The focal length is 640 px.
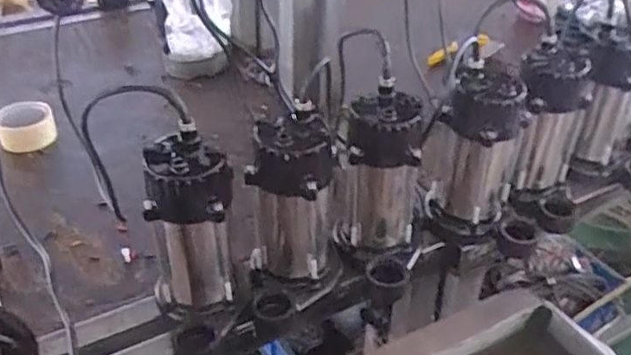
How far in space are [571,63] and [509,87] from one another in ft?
0.404

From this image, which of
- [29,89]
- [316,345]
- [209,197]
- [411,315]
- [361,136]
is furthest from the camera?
[316,345]

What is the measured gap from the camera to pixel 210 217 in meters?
0.673

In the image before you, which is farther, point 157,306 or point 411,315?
point 411,315

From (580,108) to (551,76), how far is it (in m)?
0.078

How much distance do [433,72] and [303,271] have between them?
0.662m

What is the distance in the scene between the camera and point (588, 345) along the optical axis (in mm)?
775

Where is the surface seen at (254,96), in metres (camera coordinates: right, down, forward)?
(-0.115, -0.151, 1.208)

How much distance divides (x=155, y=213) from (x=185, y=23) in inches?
24.14

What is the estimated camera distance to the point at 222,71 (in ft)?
4.045

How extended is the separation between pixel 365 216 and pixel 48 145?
54.1cm

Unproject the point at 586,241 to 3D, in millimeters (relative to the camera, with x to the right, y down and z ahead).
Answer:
(748, 176, 1767)

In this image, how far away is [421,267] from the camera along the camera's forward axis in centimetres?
92.6

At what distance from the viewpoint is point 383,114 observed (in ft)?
2.403

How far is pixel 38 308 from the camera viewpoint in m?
0.814

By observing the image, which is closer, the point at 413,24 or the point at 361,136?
the point at 361,136

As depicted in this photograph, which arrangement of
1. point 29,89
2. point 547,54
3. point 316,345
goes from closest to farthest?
point 547,54
point 29,89
point 316,345

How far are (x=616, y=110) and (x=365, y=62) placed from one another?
0.399 m

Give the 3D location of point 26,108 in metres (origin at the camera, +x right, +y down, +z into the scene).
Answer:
(-0.484, -0.115, 1.083)

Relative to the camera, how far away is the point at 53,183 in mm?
975

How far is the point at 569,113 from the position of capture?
86.6 cm

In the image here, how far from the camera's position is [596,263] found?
1.714 m

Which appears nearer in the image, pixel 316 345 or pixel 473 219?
pixel 473 219
